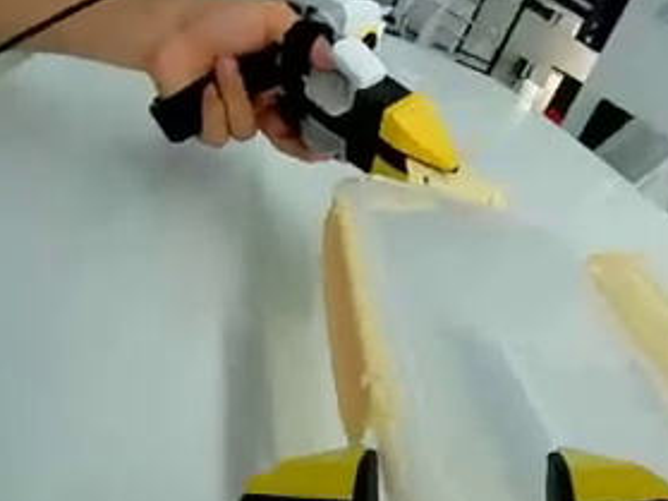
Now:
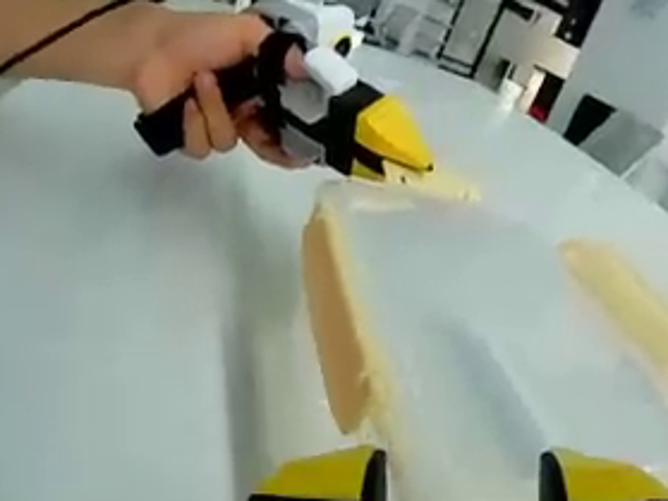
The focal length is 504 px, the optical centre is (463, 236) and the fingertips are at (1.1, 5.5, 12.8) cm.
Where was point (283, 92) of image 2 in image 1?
[308, 82]
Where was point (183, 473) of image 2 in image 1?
[178, 473]
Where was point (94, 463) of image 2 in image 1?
[92, 463]
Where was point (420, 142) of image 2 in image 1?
[447, 143]
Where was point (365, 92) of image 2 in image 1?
[392, 88]
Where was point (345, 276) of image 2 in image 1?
[357, 276]
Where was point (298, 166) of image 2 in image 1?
[317, 160]
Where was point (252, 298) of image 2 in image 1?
[264, 293]
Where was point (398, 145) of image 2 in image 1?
[424, 143]
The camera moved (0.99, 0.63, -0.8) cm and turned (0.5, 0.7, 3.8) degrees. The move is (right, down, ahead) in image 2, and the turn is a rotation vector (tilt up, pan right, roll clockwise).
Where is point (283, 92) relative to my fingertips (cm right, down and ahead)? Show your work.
Match in image 1: (308, 82)
Lens distortion: too large to triangulate
Depth: about 29.4 cm
Right of the camera: about -11.3 cm
Down from the camera: about -9.1 cm
Offset = (right, down, depth) - fingertips = (-11.3, -9.1, 29.4) - (1.1, 5.5, 12.8) = (-12.4, -14.6, 16.6) cm
Between the fingers? no
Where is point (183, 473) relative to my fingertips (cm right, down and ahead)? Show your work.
Match in image 1: (178, 473)
Lens distortion: too large to triangulate
Depth: about 15.8 cm
Right of the camera: about -10.9 cm
Down from the camera: about 9.2 cm
Offset = (right, down, depth) - fingertips = (-10.9, 9.2, 15.8) - (1.1, 5.5, 12.8) = (-12.0, 3.7, 3.0) cm
Between the fingers? no
